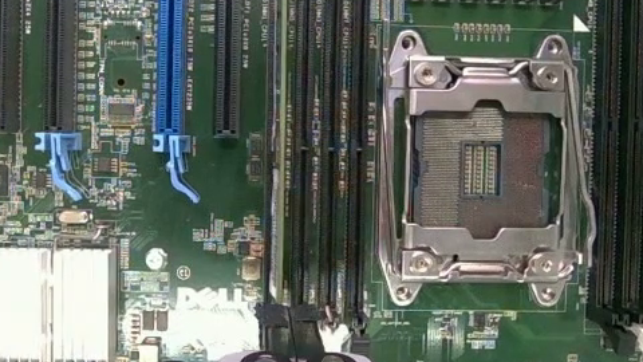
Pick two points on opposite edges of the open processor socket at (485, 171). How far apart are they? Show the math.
Real size ≈ 8.4 cm
Endpoints: (485, 281), (487, 57)
Size in pixels = √((487 - 485)² + (281 - 57)²) = 224 px
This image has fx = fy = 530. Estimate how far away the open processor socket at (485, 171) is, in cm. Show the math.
Depth = focal length × real size / size in pixels = 530 × 8.4 / 224 = 19.9 cm
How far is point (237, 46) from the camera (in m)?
0.195
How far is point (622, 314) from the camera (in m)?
0.191
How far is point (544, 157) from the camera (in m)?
0.198
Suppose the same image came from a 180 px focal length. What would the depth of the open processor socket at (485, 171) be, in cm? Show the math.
Depth = focal length × real size / size in pixels = 180 × 8.4 / 224 = 6.8 cm
